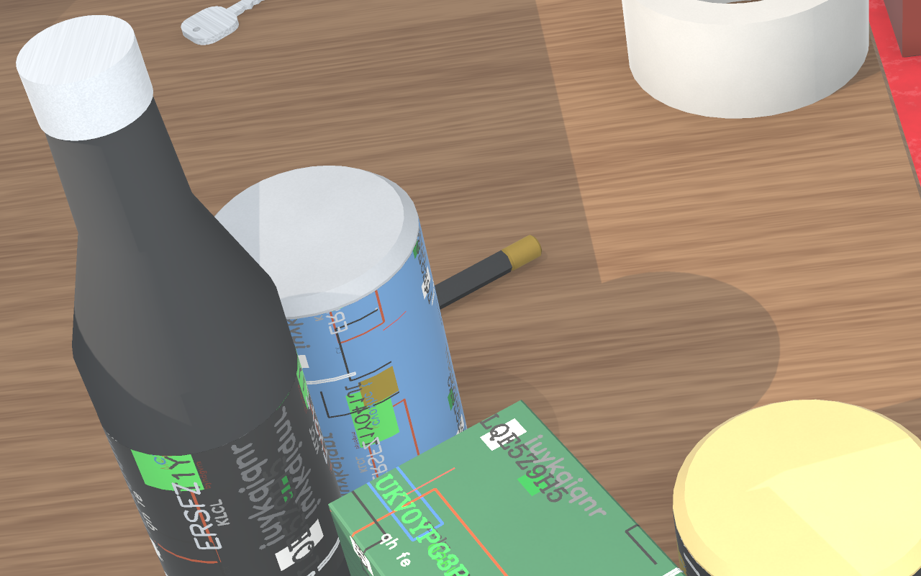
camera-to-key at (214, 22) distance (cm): 86.7
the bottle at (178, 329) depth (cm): 46.2
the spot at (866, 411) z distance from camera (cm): 56.2
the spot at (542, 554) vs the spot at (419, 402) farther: spot at (419, 402)
